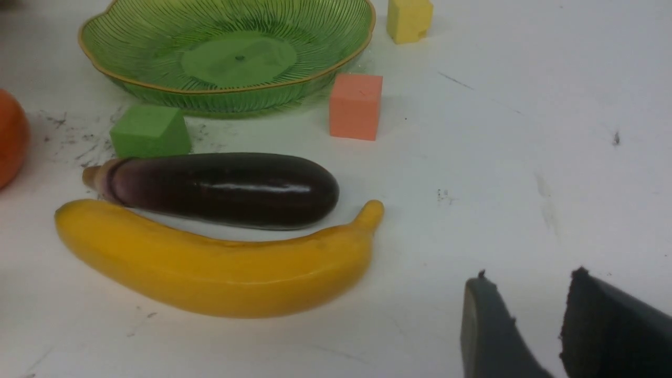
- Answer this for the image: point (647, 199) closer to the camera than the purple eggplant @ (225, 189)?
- no
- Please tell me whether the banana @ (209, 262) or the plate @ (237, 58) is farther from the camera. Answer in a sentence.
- The more distant is the plate.
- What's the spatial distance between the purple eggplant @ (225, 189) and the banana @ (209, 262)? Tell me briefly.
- Around 0.051 m.
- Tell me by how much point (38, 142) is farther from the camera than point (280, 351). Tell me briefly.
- 0.113 m, approximately.
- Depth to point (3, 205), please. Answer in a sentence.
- It's roughly 0.303 m from the lens.
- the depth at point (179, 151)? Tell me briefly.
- Maybe 0.329 m.
